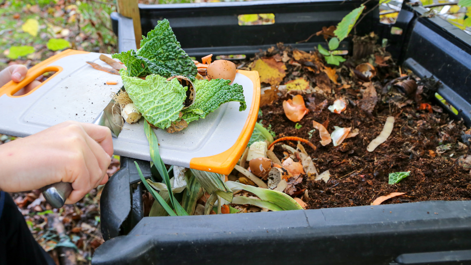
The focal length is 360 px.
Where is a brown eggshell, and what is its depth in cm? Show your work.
Pixel: (221, 70)
Edge pixels: (206, 69), (235, 71)
Span in pixels = √((235 - 206)² + (71 - 69)²) = 29 px
Physical span ≈ 4.5 cm
Depth = focal length · physical span / span in pixels = 360 · 4.5 / 29 = 55.9 cm
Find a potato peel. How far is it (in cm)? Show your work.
Pixel: (382, 134)
Edge pixels: (369, 151), (393, 117)
Span in pixels = √((393 - 369)² + (151 - 117)²) = 42 px
Physical span ≈ 7.9 cm
Depth = focal length · physical span / span in pixels = 360 · 7.9 / 42 = 67.7 cm
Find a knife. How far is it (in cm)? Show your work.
Pixel: (102, 120)
Edge pixels: (49, 203), (123, 87)
Span in pixels = √((123 - 49)² + (203 - 87)²) = 138 px
Physical span ≈ 19.1 cm
Depth = focal length · physical span / span in pixels = 360 · 19.1 / 138 = 49.8 cm
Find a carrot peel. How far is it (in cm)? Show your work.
Pixel: (293, 139)
Edge pixels: (271, 142), (315, 145)
Span in pixels = √((315 - 271)² + (145 - 142)²) = 44 px
Physical span ≈ 8.3 cm
Depth = focal length · physical span / span in pixels = 360 · 8.3 / 44 = 67.9 cm
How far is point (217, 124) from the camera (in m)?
0.53
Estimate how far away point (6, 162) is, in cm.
38.0
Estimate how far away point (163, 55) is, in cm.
54.3
